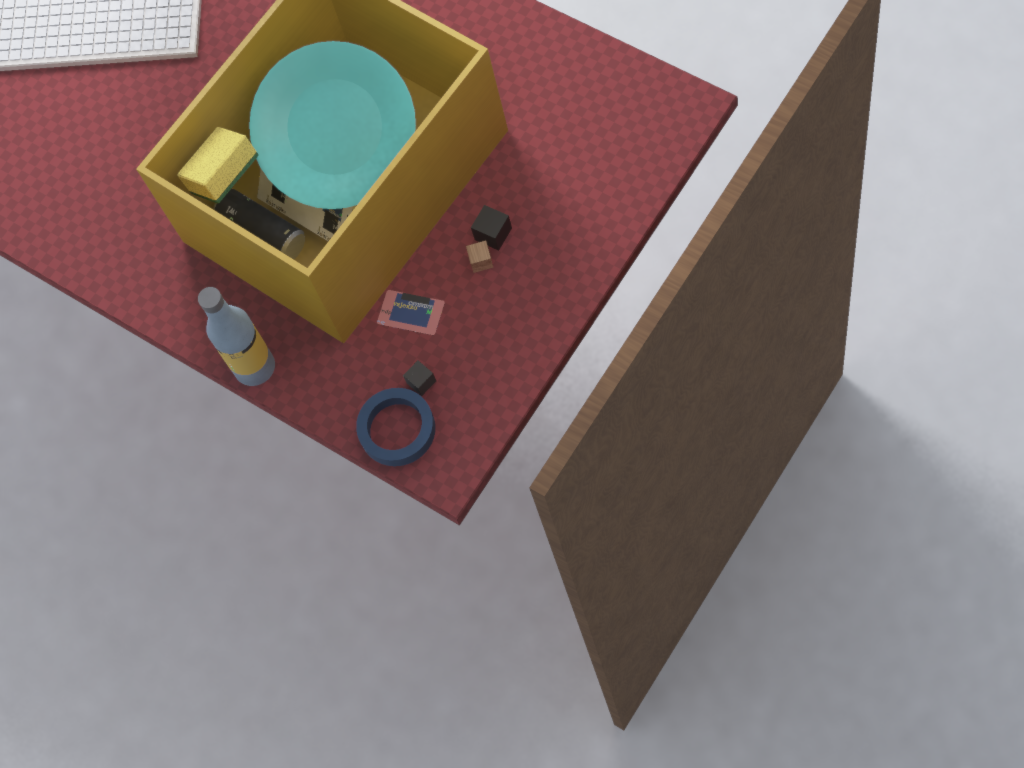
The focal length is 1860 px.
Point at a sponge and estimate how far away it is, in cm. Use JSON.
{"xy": [218, 164], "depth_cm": 251.0}
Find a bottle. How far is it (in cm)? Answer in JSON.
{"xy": [236, 339], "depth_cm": 247.0}
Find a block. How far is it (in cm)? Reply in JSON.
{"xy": [479, 256], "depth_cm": 260.2}
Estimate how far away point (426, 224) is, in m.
2.635
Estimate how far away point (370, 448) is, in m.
2.519
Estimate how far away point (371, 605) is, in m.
3.336
